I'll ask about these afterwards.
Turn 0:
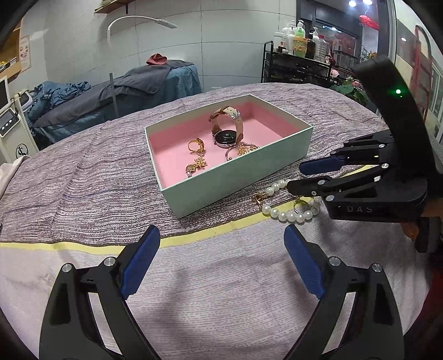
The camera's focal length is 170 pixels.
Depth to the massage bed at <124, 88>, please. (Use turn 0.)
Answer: about 65.0 cm
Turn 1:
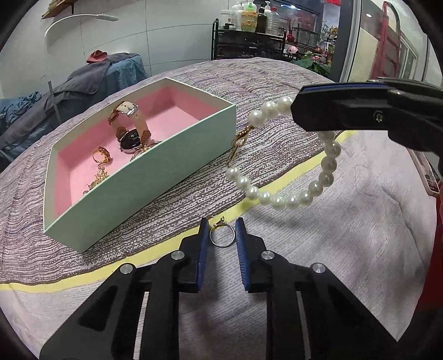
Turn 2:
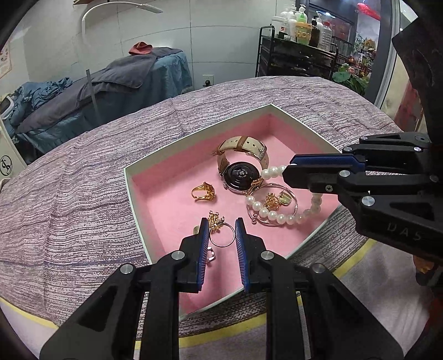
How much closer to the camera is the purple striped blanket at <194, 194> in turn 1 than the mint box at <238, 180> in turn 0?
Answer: 3.9 cm
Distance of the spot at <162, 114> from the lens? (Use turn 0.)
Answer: about 37.3 cm
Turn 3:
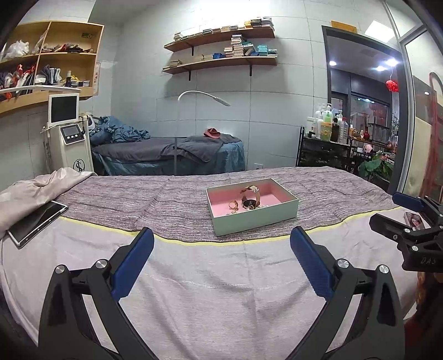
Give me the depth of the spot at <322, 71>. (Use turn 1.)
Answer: about 163.8 cm
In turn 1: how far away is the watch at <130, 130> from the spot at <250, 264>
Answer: about 22.5 cm
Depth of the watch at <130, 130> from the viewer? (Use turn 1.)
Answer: about 21.0 cm
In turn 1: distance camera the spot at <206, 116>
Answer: about 18.8 cm
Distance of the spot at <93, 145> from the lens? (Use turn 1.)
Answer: about 19.0 cm
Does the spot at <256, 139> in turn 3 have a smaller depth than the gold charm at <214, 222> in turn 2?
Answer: nope
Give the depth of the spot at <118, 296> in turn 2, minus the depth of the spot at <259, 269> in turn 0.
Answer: -8.3 cm
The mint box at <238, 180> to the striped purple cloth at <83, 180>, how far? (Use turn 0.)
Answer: about 25.4 cm
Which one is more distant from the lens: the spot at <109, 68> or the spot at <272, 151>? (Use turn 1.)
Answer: the spot at <109, 68>
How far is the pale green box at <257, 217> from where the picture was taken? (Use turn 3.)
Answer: about 34.8 cm
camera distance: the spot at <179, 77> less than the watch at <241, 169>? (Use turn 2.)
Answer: nope
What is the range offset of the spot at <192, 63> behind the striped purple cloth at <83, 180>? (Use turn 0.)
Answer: about 82.4 cm
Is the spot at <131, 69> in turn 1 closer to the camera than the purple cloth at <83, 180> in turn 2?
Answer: nope
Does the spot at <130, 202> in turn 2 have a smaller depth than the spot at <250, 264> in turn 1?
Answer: nope
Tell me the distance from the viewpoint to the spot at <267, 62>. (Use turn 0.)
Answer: about 80.2 cm
